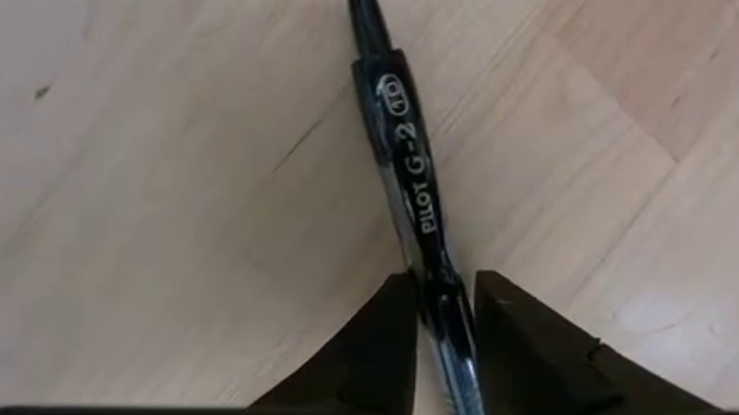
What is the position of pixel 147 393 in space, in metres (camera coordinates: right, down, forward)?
(-0.038, 0.032, 0.095)

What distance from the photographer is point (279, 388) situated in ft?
0.202

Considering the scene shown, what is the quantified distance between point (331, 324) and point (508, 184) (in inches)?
1.60

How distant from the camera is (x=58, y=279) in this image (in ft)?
0.290

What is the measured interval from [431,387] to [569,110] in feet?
0.185

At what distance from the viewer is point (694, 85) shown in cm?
10.1

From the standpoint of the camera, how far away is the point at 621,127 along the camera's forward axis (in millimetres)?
100

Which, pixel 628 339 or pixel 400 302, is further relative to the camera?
pixel 628 339

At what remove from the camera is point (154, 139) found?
0.087 m

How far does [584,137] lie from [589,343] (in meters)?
0.043

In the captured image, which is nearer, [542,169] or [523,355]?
[523,355]

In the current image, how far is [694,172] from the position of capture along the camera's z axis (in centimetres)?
10.5

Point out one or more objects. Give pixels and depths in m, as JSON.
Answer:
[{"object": "black pen", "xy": [409, 145], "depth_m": 0.085}]

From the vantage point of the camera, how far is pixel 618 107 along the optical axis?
0.326 ft

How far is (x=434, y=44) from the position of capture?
91 mm

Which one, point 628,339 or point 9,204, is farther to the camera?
point 628,339

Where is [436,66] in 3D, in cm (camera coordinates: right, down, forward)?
(1.1, -2.4, 9.2)
